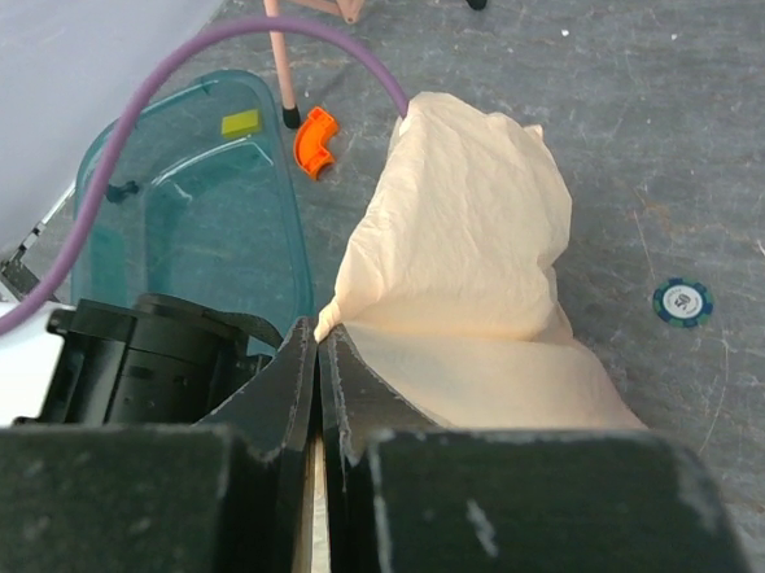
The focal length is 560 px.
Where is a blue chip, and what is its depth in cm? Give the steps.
Location: (683, 297)
Opposite edges: (682, 279), (682, 327)
Size in pixels = 327 - 279 = 48 px
Real size ≈ 3.8 cm
Distance from the camera = focal length * real size / size in pixels = 560 * 3.8 / 48 = 44.3 cm
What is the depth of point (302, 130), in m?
0.627
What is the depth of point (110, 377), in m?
0.233
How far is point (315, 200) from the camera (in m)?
0.605
